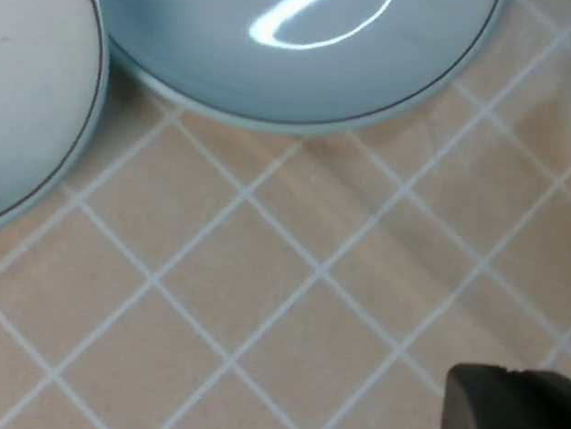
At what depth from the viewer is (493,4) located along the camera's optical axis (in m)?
0.327

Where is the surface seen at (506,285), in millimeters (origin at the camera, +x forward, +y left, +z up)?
(318, -82, -27)

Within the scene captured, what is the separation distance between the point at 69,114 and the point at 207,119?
0.051 m

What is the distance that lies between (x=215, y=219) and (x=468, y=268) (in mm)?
96

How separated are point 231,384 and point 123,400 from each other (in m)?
0.038

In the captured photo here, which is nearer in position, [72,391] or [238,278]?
[72,391]

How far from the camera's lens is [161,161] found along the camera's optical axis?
0.980ft

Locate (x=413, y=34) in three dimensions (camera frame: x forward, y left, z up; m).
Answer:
(0.323, -0.049, 0.069)

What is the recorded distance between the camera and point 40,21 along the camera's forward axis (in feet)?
0.975

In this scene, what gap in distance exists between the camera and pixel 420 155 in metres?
0.323

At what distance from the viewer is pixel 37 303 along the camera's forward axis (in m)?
0.278

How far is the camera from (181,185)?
29.8cm

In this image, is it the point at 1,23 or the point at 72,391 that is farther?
the point at 1,23

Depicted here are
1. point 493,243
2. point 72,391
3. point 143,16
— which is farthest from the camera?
point 493,243

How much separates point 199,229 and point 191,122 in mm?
41

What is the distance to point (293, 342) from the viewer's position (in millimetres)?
295

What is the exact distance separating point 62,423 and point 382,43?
0.182m

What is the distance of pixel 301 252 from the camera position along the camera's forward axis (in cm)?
30.3

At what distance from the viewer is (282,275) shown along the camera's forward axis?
0.300m

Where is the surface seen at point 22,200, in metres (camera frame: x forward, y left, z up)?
(0.264, 0.086, 0.004)

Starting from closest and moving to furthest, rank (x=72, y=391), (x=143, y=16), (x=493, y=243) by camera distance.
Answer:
(x=72, y=391) → (x=143, y=16) → (x=493, y=243)

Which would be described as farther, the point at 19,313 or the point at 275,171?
the point at 275,171

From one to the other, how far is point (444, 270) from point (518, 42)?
101 mm
